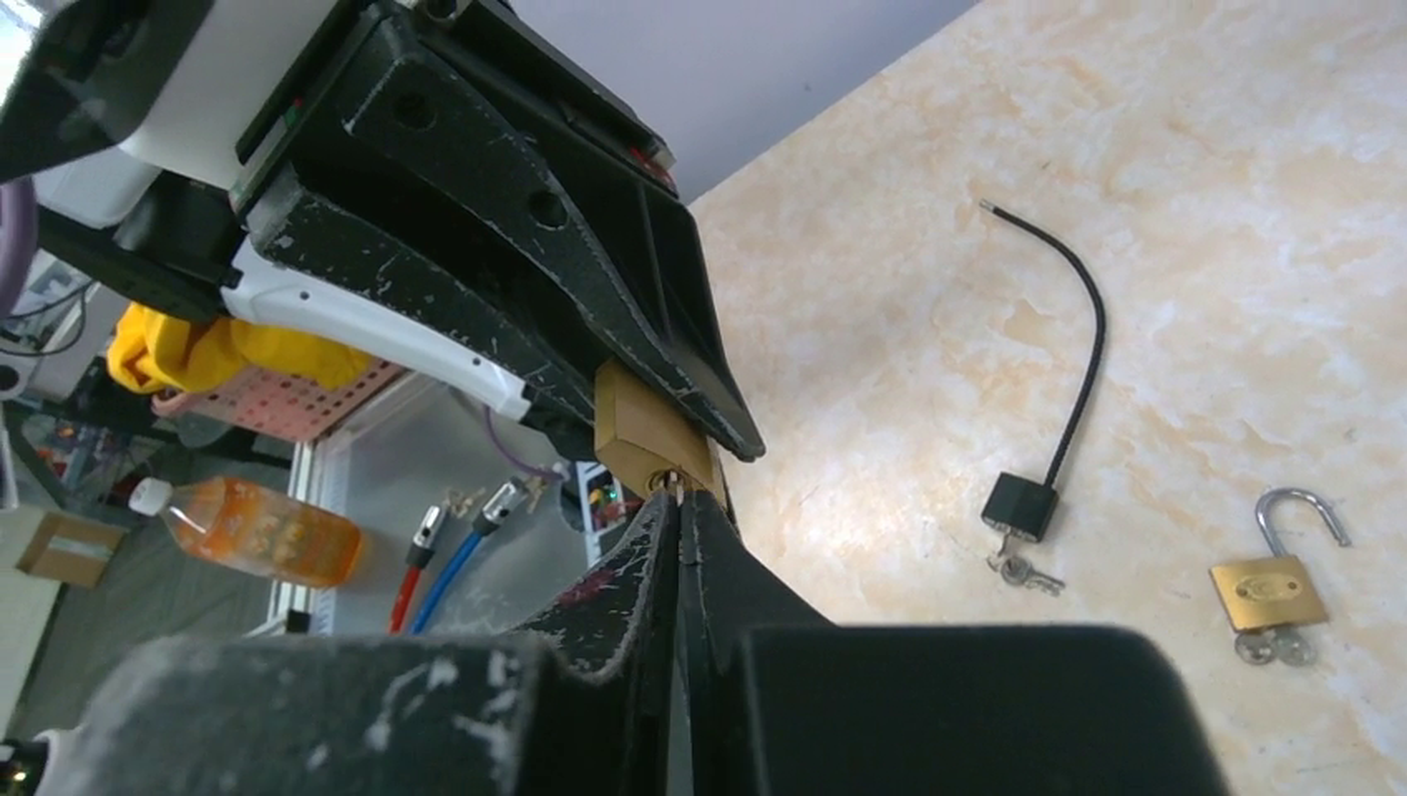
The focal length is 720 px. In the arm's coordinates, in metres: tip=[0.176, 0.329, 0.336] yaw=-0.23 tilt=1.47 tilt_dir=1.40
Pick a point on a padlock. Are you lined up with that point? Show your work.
Padlock: pixel (1268, 592)
Going straight down, the gripper lands at: (1002, 724)
Error right in the picture ~ 0.136 m
Error up in the picture ~ 0.044 m
Picture right, in the arm's axes = (cos(yaw), sin(yaw)) = (cos(-0.23), sin(-0.23)) = (0.974, -0.228)
Picture up, in the arm's axes = (-sin(yaw), cos(yaw)) = (0.228, 0.974)
Move = error right * picture right + error up * picture up = 0.136 * (0.974, -0.228) + 0.044 * (0.228, 0.974) = (0.142, 0.012) m
Goal = tip + move = (0.176, 0.329) + (0.142, 0.012) = (0.318, 0.341) m
Distance to move = sqrt(0.142**2 + 0.012**2) = 0.143 m
Lined up (within 0.02 m)? 0.143 >= 0.02, so no
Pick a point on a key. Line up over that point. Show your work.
Key: pixel (1017, 572)
Going straight down, the gripper lands at: (1002, 724)
Error right in the picture ~ 0.027 m
Error up in the picture ~ 0.079 m
Picture right, in the arm's axes = (cos(yaw), sin(yaw)) = (cos(-0.23), sin(-0.23)) = (0.974, -0.228)
Picture up, in the arm's axes = (-sin(yaw), cos(yaw)) = (0.228, 0.974)
Move = error right * picture right + error up * picture up = 0.027 * (0.974, -0.228) + 0.079 * (0.228, 0.974) = (0.044, 0.071) m
Goal = tip + move = (0.176, 0.329) + (0.044, 0.071) = (0.220, 0.400) m
Distance to move = sqrt(0.044**2 + 0.071**2) = 0.084 m
Lined up before moving (within 0.02 m)? 0.084 >= 0.02, so no
